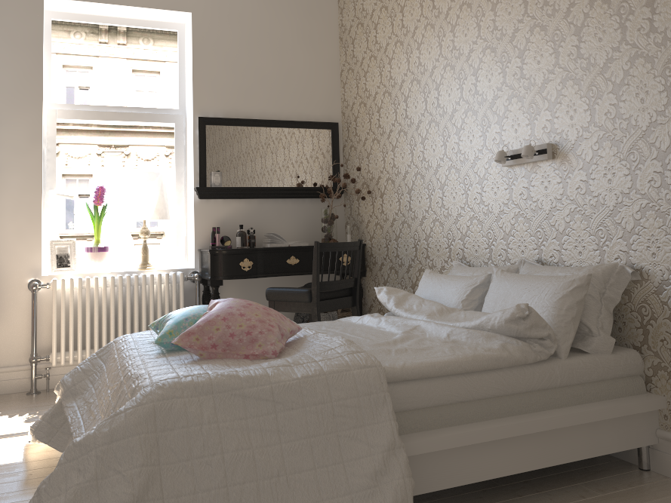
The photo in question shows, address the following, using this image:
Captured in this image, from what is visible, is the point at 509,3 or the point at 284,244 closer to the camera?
the point at 509,3

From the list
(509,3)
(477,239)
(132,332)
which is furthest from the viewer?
(132,332)

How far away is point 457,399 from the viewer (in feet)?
7.28

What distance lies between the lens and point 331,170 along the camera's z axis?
4.95m

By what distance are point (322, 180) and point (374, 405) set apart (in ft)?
10.2

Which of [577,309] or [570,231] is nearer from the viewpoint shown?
[577,309]

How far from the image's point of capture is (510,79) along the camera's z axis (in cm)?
313

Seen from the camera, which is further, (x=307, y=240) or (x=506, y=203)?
(x=307, y=240)

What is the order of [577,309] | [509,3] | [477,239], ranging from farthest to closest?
[477,239]
[509,3]
[577,309]

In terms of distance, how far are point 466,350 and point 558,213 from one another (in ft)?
3.04

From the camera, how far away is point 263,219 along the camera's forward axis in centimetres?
476

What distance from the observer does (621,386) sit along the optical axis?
2.47m

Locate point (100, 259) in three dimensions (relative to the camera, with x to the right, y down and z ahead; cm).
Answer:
(-153, 5, 437)

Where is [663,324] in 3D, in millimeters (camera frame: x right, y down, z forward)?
(1184, 261, 2438)

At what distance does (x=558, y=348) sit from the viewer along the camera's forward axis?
7.95 ft

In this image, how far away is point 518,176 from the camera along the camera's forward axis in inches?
123

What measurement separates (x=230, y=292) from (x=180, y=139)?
1.16 m

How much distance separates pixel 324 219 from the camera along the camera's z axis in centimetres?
467

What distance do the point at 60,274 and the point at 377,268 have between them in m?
2.04

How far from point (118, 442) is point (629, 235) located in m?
1.93

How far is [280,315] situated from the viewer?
7.90ft

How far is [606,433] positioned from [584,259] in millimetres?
712

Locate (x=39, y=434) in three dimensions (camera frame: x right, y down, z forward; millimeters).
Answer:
(-1163, 714, 2727)
